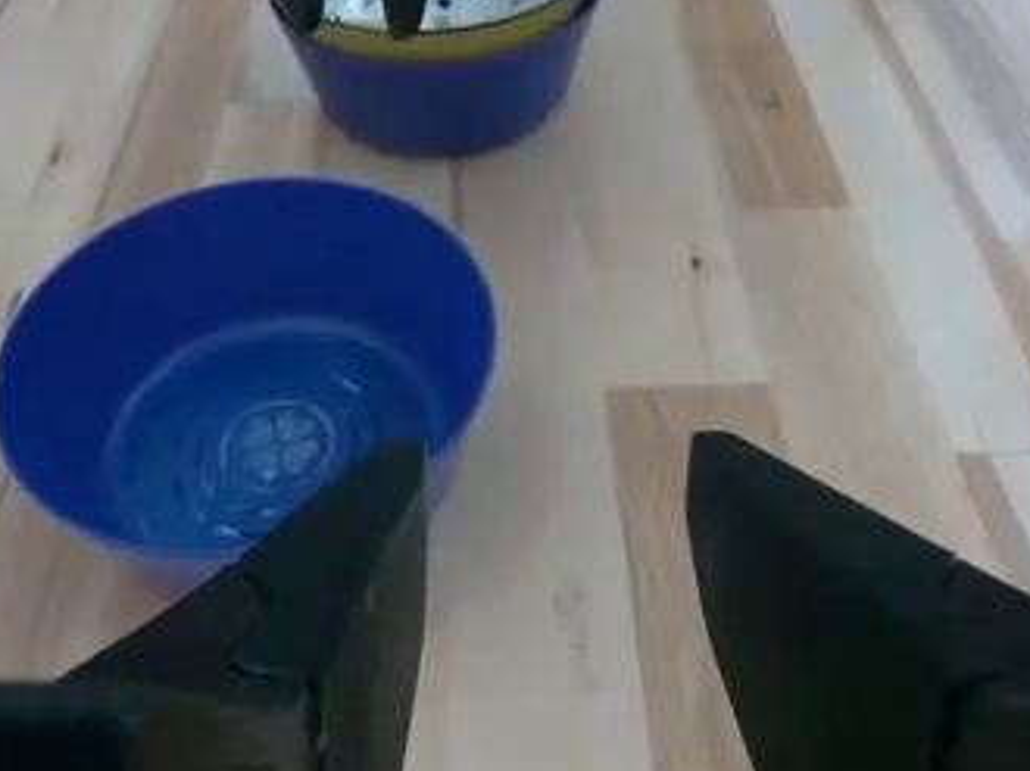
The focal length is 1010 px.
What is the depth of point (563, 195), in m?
0.346
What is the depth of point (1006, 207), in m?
0.333
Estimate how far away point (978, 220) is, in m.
0.330
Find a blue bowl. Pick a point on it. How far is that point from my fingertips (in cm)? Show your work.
Where the fingertips would meet: at (569, 487), depth ≈ 11.0 cm
Blue bowl: at (422, 110), depth ≈ 33.9 cm
Forward = object depth - fingertip depth = 33.9 - 11.0 = 22.9 cm
Right of the fingertips ≈ -2.8 cm
Down from the fingertips ≈ -8.6 cm
Distance = √(forward² + right² + down²) = √(22.9² + (-2.8)² + (-8.6)²) = 24.6 cm
